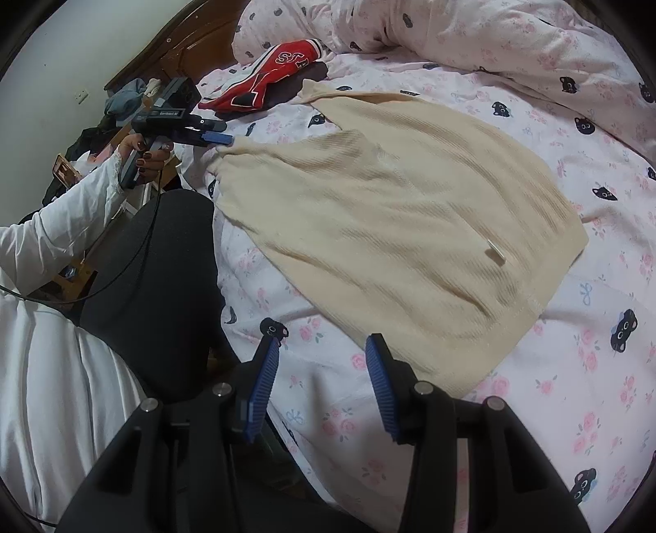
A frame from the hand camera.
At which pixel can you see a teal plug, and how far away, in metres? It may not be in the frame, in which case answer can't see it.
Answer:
can't see it
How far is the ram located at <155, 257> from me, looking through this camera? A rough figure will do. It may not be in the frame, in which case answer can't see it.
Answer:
can't see it
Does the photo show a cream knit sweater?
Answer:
yes
